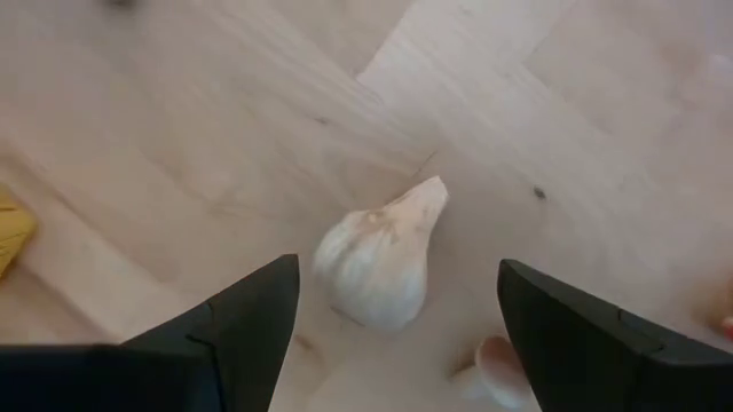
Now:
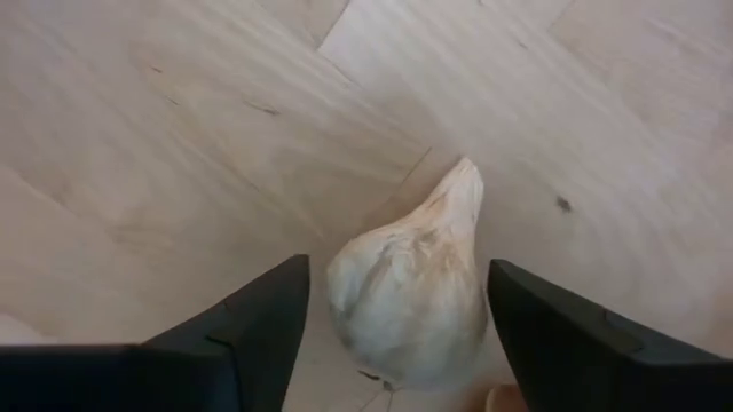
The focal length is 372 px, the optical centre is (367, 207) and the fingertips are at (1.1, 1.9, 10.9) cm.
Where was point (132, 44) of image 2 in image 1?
[228, 73]
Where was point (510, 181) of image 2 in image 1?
[496, 175]
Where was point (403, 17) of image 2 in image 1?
[419, 57]
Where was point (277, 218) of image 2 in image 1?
[323, 196]
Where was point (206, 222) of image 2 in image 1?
[273, 198]
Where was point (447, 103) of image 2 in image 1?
[450, 118]
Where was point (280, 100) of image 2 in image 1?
[328, 113]
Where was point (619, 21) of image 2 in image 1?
[578, 57]
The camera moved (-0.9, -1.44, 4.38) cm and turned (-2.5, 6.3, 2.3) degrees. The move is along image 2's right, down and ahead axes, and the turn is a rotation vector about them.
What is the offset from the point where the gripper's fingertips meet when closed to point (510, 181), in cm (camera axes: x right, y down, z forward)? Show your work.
In image 1: (496, 175)
Lens distortion: small
With the camera's turn undone = (496, 175) rotated by (2.5, -6.3, -2.3) degrees = (451, 156)
Disparity in x = 451 - 510 = -59 px
Pixels from centre = 451 - 367 = 84 px
Depth = (focal length * move right - pixels from centre * move ahead) / disparity = (372 * (-0.9) - 84 * 4.38) / (-59) = (-334.8 - 367.92) / (-59) = -702.72 / (-59) = 11.9 cm
Right of the camera = (x - centre x) * depth / focal length = (510 - 367) * 11.9 / 372 = 4.6 cm
Down from the camera = (y - centre y) * depth / focal length = (181 - 207) * 11.9 / 372 = -0.8 cm
Offset = (right, down, depth) - fingertips = (4.6, -0.8, 11.9) - (1.1, 1.9, 10.9) = (3.5, -2.7, 1.0) cm
Would closing now pinch that exact spot? no
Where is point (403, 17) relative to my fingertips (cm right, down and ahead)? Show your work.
In image 1: (419, 57)
Lens distortion: small
With the camera's turn undone = (419, 57) rotated by (2.5, -6.3, -2.3) degrees = (372, 38)
Disparity in x = 372 - 403 = -31 px
Pixels from centre = 372 - 367 = 5 px
Depth = (focal length * move right - pixels from centre * move ahead) / disparity = (372 * (-0.9) - 5 * 4.38) / (-31) = (-334.8 - 21.9) / (-31) = -356.7 / (-31) = 11.5 cm
Right of the camera = (x - centre x) * depth / focal length = (403 - 367) * 11.5 / 372 = 1.1 cm
Down from the camera = (y - centre y) * depth / focal length = (17 - 207) * 11.5 / 372 = -5.9 cm
Offset = (right, down, depth) - fingertips = (1.1, -5.9, 11.5) - (1.1, 1.9, 10.9) = (0.0, -7.8, 0.6) cm
Would closing now pinch that exact spot? no
